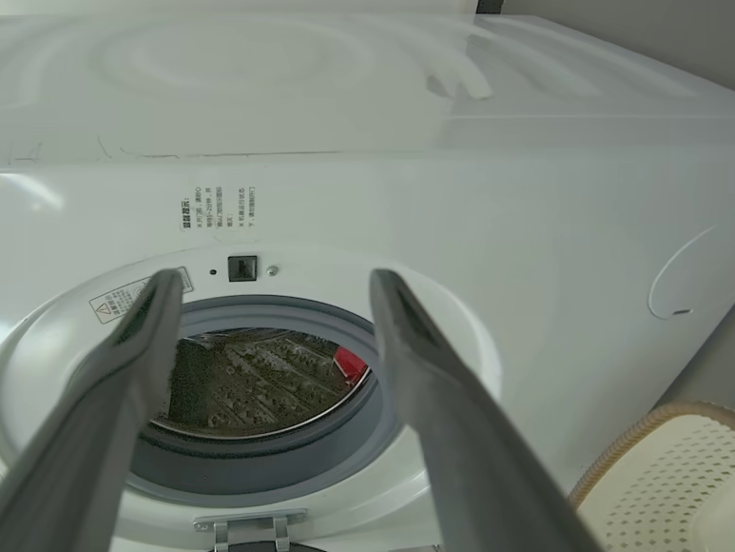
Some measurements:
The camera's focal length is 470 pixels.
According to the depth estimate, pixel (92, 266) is 28.5 cm from the camera.
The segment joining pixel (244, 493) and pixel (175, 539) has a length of 12.0 cm.
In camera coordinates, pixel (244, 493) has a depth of 56.3 cm.
